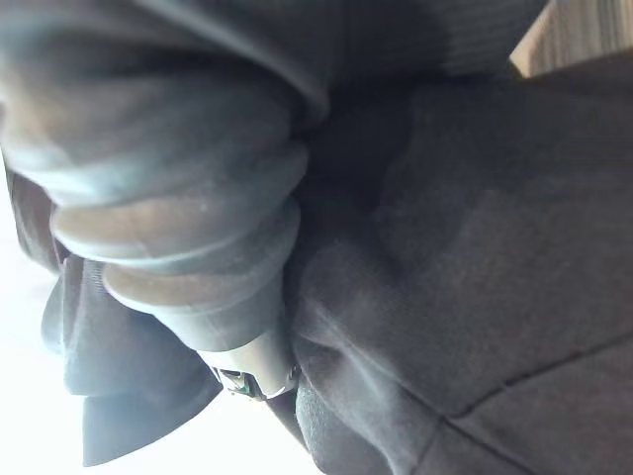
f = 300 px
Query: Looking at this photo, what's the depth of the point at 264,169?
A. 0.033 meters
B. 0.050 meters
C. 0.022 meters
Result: B
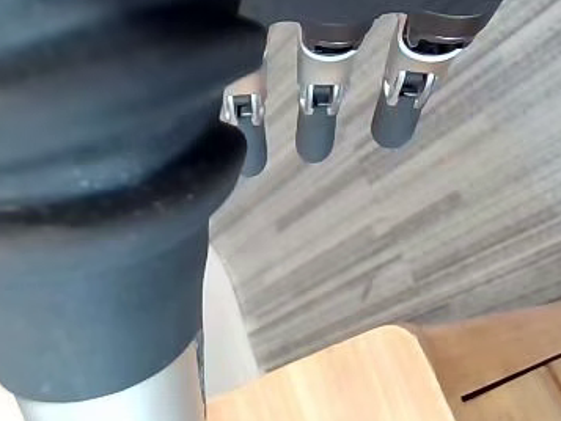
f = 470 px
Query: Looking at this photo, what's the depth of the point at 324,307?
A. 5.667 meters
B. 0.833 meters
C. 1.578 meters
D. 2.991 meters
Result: B
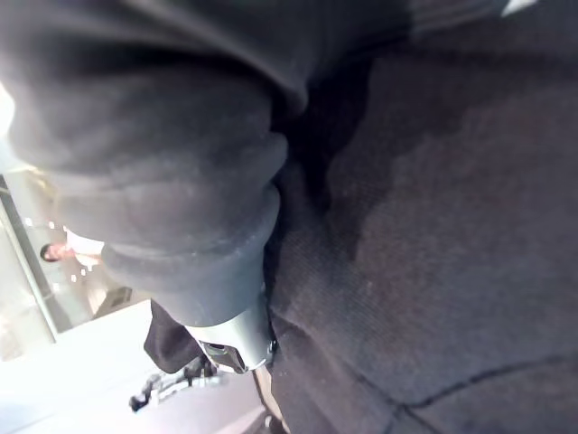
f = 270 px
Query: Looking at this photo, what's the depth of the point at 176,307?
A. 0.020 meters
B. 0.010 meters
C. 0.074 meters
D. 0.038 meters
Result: C
